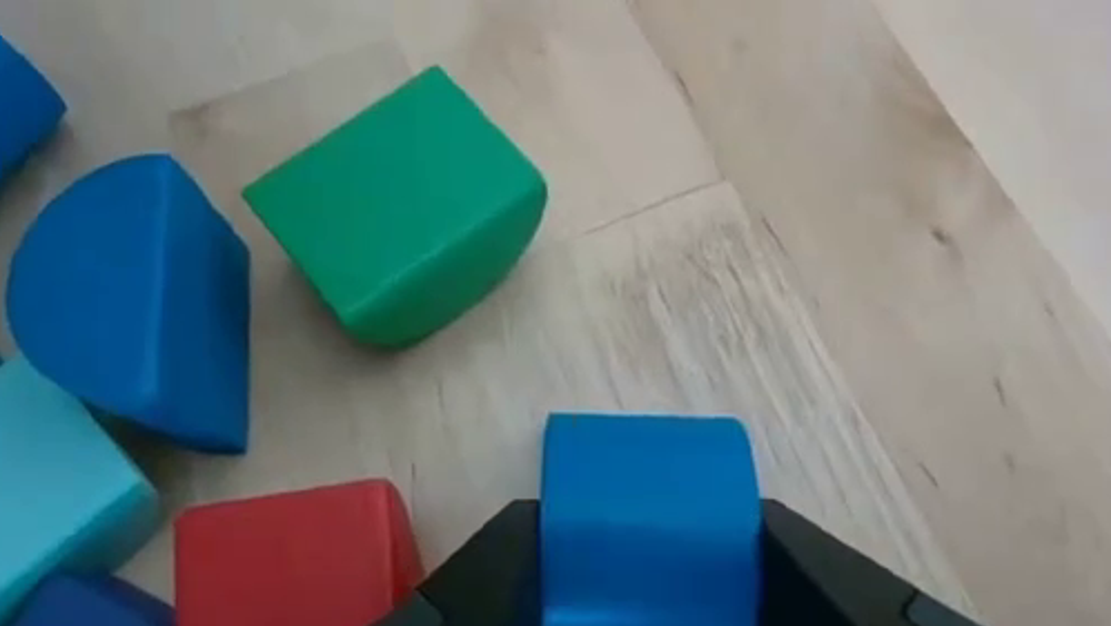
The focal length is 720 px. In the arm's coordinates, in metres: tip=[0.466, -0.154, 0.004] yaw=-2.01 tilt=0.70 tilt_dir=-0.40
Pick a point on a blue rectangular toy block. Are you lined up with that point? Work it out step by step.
Blue rectangular toy block: pixel (5, 497)
Where the gripper would land if lowered straight down: (647, 529)
Error right in the image ≈ -0.089 m
Error up in the image ≈ 0.001 m
Image right, in the arm's axes = (cos(yaw), sin(yaw)) = (cos(-2.01), sin(-2.01)) = (-0.425, -0.905)
Image up, in the arm's axes = (-sin(yaw), cos(yaw)) = (0.905, -0.425)
Move = error right · image right + error up · image up = -0.089 · (-0.425, -0.905) + 0.001 · (0.905, -0.425) = (0.039, 0.080) m
Target = tip + move = (0.466, -0.154) + (0.039, 0.080) = (0.505, -0.074) m
Length of the move = √(0.039² + 0.080²) = 0.089 m
Lined up (within 0.02 m)? 0.089 ≥ 0.02, so no
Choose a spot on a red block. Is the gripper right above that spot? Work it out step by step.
Red block: pixel (297, 560)
Where the gripper would land if lowered straight down: (647, 529)
Error right in the image ≈ -0.046 m
Error up in the image ≈ -0.007 m
Image right, in the arm's axes = (cos(yaw), sin(yaw)) = (cos(-2.01), sin(-2.01)) = (-0.425, -0.905)
Image up, in the arm's axes = (-sin(yaw), cos(yaw)) = (0.905, -0.425)
Move = error right · image right + error up · image up = -0.046 · (-0.425, -0.905) + (-0.007) · (0.905, -0.425) = (0.013, 0.045) m
Target = tip + move = (0.466, -0.154) + (0.013, 0.045) = (0.479, -0.109) m
Length of the move = √(0.013² + 0.045²) = 0.047 m
Lined up (within 0.02 m)? 0.047 ≥ 0.02, so no
